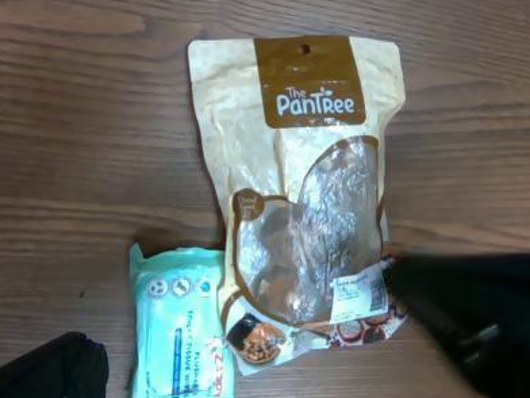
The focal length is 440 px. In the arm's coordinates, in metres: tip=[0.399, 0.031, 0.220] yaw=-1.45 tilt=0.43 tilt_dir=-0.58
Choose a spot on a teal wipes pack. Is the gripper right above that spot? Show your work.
Teal wipes pack: pixel (180, 332)
Spot straight below the gripper: (215, 210)
Offset right in the image ≈ -0.026 m
Offset up in the image ≈ -0.076 m
Image right, in the arm's axes = (cos(yaw), sin(yaw)) = (cos(-1.45), sin(-1.45)) = (0.121, -0.993)
Image up, in the arm's axes = (-sin(yaw), cos(yaw)) = (0.993, 0.121)
Move = offset right * image right + offset up * image up = -0.026 * (0.121, -0.993) + (-0.076) * (0.993, 0.121) = (-0.079, 0.017) m
New position = tip + move = (0.399, 0.031) + (-0.079, 0.017) = (0.320, 0.048) m
Distance to move = sqrt((-0.079)^2 + 0.017^2) = 0.081 m
Lined up (within 0.02 m)? 0.081 >= 0.02, so no
